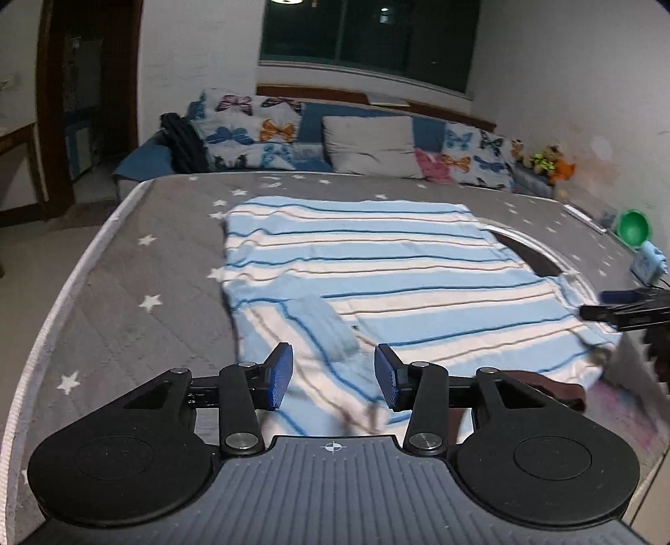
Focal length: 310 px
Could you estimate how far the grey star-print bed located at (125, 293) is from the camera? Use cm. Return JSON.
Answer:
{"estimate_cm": 26.0}
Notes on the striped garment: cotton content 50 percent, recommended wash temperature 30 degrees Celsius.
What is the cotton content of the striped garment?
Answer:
The striped garment's cotton content is 50 percent.
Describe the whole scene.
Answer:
A room with white walls is seen from above the black jaws of a gripper. A striped garment is spread out on a grey surface printed with stars, with a blue sofa and several pillows behind it. There is a dark window on the back wall and a doorway on the left.
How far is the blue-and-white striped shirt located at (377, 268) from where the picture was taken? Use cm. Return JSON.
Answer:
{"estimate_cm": 33.7}
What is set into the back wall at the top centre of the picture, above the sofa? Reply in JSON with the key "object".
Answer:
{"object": "window"}
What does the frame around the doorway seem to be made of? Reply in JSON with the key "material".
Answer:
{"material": "wood"}
